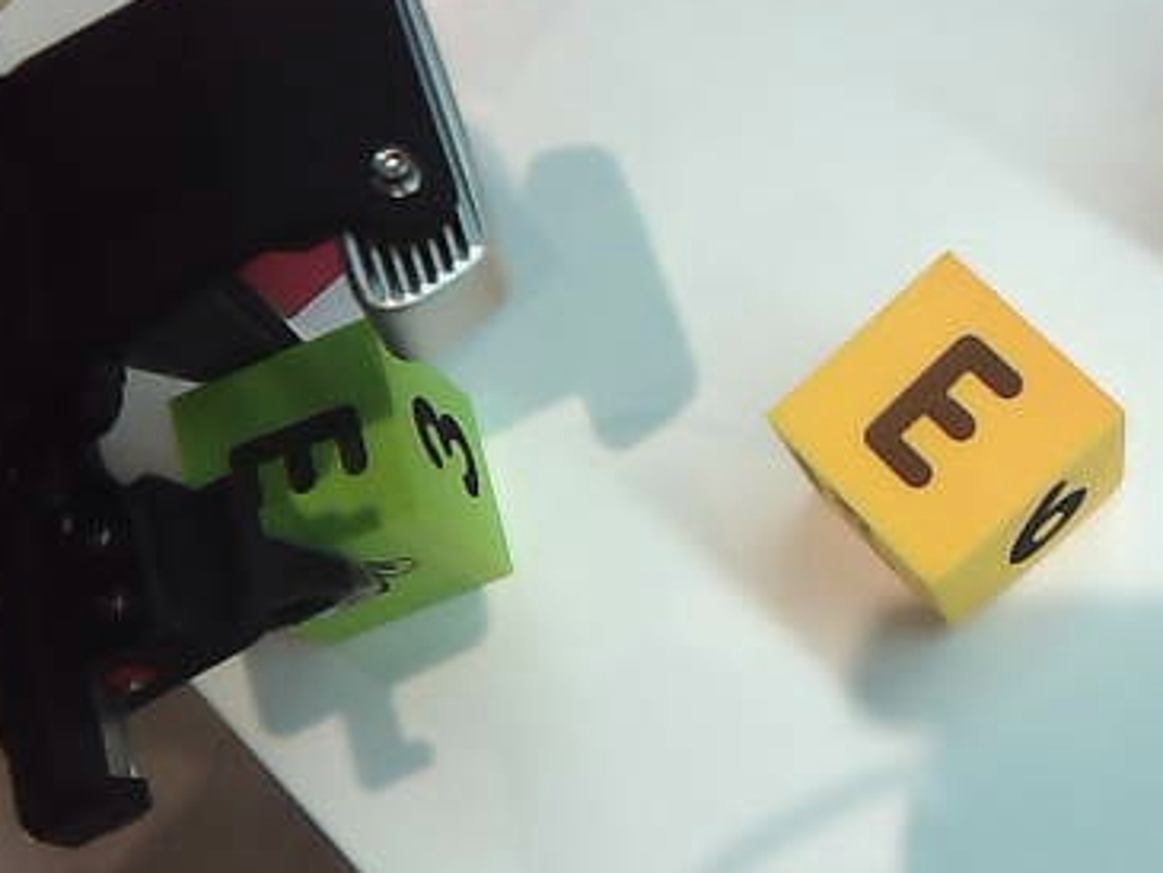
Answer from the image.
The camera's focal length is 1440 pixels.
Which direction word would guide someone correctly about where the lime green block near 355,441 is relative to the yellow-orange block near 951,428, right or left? left
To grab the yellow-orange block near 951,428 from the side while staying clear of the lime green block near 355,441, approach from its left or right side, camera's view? right
